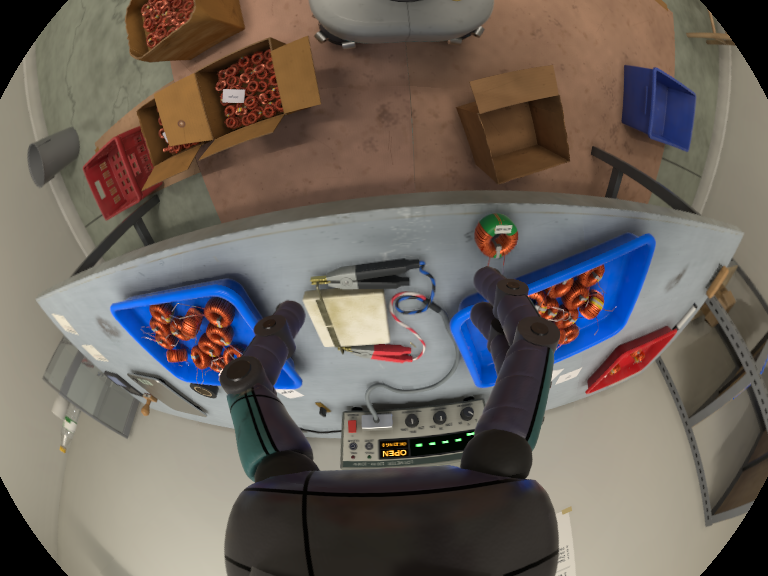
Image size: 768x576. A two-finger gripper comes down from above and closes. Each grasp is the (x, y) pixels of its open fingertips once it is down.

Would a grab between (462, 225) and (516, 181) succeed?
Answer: No

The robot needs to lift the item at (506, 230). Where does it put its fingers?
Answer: [[466, 249], [520, 212]]

